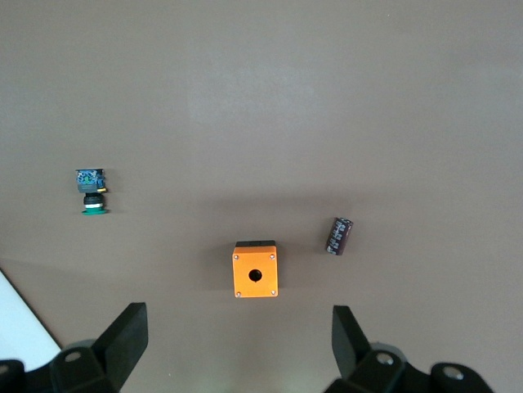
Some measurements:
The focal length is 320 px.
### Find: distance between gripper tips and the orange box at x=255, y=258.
35.3 centimetres

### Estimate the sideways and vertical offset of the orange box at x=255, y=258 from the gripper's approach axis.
0.1 centimetres to the right; 7.9 centimetres down

